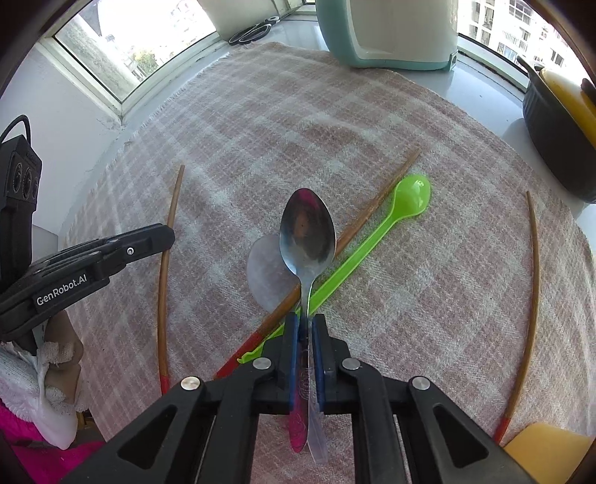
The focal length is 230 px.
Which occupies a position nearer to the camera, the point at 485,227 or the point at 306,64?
the point at 485,227

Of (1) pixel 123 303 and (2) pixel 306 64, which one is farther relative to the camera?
(2) pixel 306 64

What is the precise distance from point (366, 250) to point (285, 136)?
119mm

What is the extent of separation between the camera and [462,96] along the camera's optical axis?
151mm

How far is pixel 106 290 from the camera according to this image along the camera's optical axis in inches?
7.54

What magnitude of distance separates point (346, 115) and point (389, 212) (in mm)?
102

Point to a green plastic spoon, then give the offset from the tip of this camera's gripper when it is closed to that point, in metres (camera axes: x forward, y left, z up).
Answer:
(376,238), offset (0.006, -0.046, 0.049)

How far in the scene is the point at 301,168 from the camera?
0.536 feet

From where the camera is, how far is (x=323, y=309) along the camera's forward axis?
0.442 ft

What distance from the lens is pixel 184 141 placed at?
0.701ft

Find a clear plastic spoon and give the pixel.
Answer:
(263,271)

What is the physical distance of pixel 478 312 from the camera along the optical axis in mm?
109

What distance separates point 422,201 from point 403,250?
0.037 m

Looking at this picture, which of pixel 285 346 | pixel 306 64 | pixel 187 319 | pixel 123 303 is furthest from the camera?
pixel 306 64

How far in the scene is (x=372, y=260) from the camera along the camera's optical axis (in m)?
0.135

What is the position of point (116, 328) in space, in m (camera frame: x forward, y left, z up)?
(0.175, 0.192, -0.073)

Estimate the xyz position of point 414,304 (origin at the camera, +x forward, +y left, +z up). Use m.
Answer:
(0.122, -0.068, -0.027)

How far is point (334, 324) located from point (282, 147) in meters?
0.142

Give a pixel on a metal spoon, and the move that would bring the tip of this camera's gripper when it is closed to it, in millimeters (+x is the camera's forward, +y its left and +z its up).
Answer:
(308, 233), offset (-2, -4, 51)

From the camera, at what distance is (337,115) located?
170 millimetres
